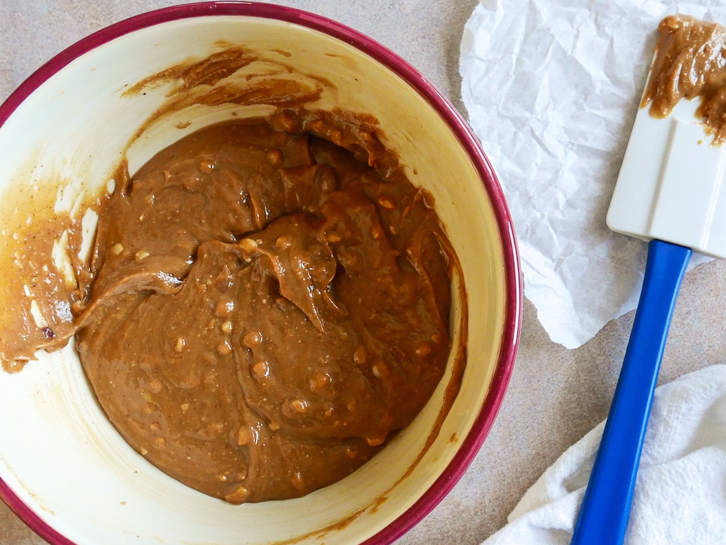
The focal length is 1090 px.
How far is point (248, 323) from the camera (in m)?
0.402
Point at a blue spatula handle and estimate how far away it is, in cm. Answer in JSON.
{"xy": [615, 471], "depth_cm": 42.6}
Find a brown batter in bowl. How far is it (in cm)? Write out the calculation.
Location: (265, 307)
Edges: (189, 483), (344, 119)
Size in pixels = √((344 − 189)² + (483 − 119)²) = 396 px
Actual size ≈ 14.6 cm
Distance from the camera = focal length × actual size ÷ size in pixels = 1090 × 14.6 ÷ 396 = 40.2 cm
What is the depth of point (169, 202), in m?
0.405
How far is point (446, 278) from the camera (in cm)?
40.4
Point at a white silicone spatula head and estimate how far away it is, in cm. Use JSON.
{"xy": [683, 185], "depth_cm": 42.8}
